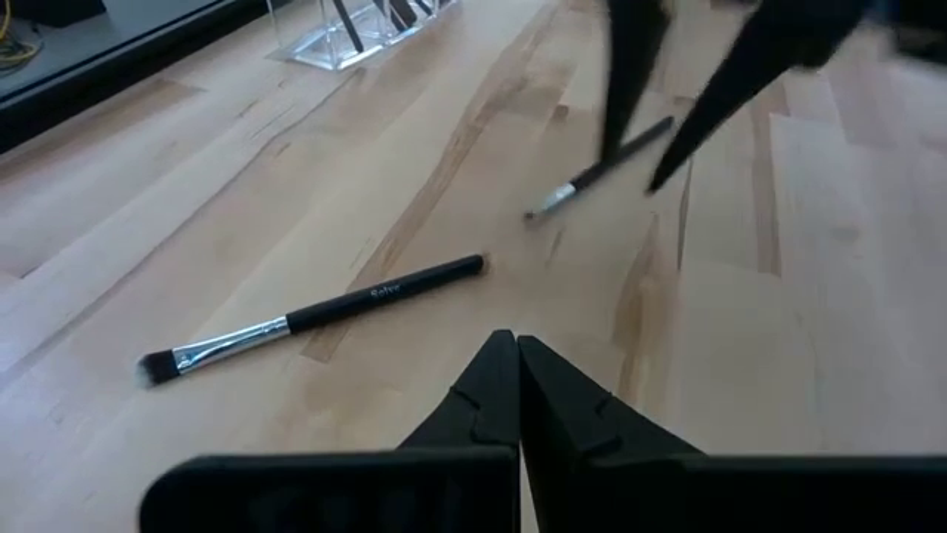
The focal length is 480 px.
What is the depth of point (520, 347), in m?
0.10
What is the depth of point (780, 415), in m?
0.17
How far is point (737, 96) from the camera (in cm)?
17.0
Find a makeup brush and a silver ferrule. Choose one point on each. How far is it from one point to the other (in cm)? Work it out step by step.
Makeup brush: at (163, 364), depth ≈ 17.0 cm
Silver ferrule: at (215, 348), depth ≈ 17.8 cm
Gap in the image plane ≈ 1.6 cm
Depth gap = 17.8 - 17.0 = 0.8 cm
Straight-line distance = √(gap in the image plane² + depth gap²) = √(1.6² + 0.8²) = 1.8 cm
